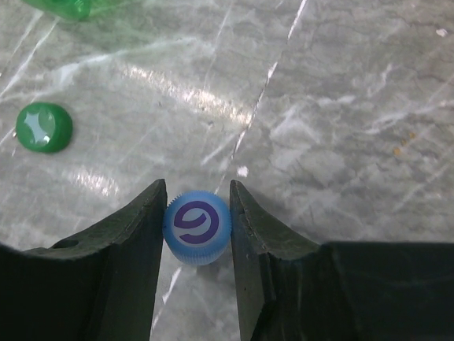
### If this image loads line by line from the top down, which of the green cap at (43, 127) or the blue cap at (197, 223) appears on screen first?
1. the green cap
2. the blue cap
1

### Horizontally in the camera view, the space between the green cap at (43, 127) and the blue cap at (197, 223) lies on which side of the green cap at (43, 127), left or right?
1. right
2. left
1

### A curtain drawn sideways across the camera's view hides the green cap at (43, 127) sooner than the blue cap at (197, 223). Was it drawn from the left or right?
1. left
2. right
1

